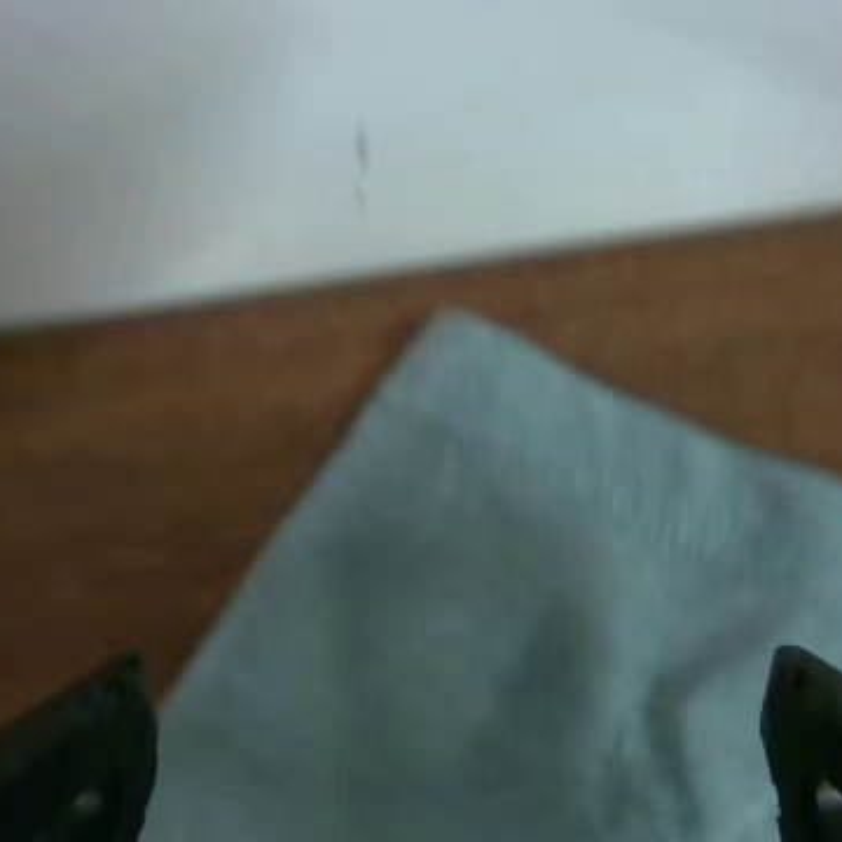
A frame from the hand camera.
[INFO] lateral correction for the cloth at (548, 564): Right: 1.5 centimetres
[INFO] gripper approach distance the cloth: 4.0 centimetres
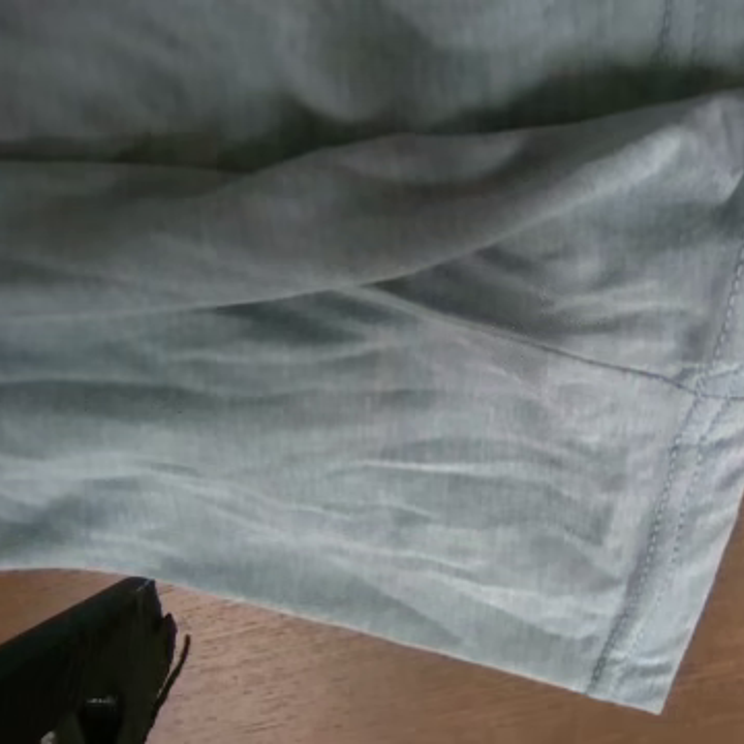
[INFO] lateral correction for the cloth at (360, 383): Left: 2.9 centimetres
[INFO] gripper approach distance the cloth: 7.8 centimetres
